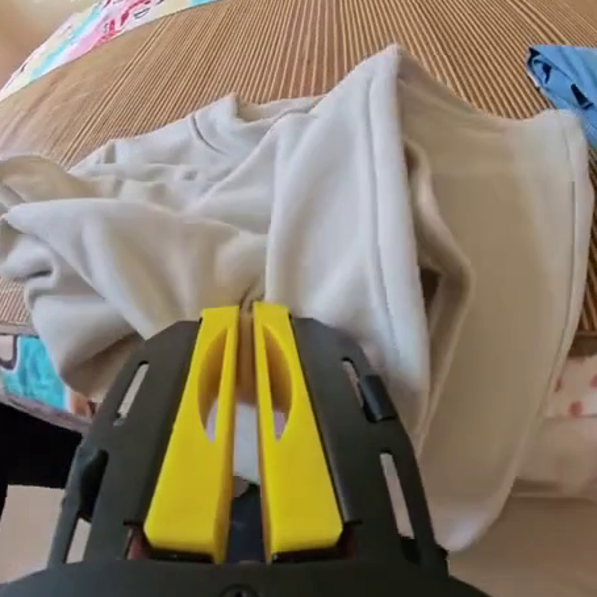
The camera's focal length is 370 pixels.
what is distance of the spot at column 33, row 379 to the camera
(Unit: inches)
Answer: The z-distance from the camera to the spot at column 33, row 379 is 13.3 inches.
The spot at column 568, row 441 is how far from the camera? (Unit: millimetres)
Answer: Looking through the camera, the spot at column 568, row 441 is about 218 millimetres away.
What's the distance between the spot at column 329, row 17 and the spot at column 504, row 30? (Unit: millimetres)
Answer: The actual distance between the spot at column 329, row 17 and the spot at column 504, row 30 is close to 316 millimetres.
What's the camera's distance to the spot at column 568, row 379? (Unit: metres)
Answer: The spot at column 568, row 379 lies at roughly 0.224 metres from the camera.
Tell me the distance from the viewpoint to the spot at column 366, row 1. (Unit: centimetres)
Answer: In this image, the depth of the spot at column 366, row 1 is roughly 61.0 centimetres.
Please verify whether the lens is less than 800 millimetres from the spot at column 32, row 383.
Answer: yes
